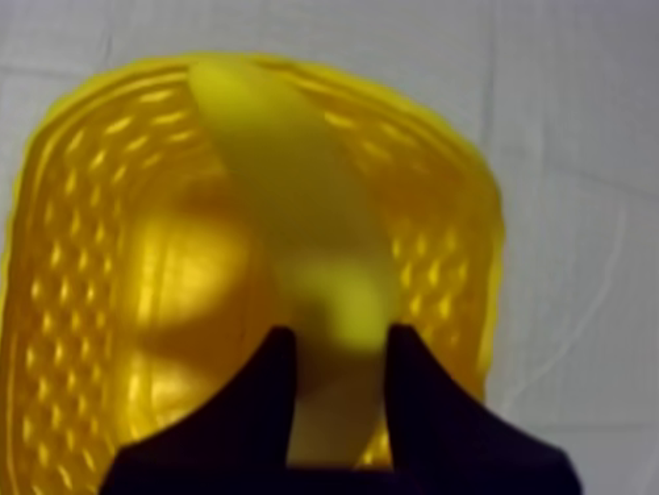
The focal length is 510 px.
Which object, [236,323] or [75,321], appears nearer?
[75,321]

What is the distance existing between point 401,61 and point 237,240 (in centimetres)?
14.8

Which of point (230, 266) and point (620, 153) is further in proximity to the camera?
point (620, 153)

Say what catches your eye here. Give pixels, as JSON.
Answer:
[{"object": "banana", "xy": [299, 224]}]

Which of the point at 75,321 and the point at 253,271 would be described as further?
the point at 253,271

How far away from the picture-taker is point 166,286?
26.0 cm

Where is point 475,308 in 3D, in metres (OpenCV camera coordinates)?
(0.059, 0.025, 0.200)

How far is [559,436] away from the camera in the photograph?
29.6 cm

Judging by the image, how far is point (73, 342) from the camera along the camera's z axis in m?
0.207

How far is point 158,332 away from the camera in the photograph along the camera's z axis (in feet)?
0.842

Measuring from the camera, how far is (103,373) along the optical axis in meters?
0.229

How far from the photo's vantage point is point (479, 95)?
12.07 inches

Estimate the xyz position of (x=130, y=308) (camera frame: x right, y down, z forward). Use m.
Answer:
(-0.104, 0.032, 0.251)

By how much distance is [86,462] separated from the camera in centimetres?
20.0

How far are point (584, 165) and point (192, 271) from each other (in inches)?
10.29

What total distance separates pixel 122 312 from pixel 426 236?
15.7 centimetres

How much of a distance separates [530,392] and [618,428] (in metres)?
0.088

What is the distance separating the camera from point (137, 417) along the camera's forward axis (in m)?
0.249
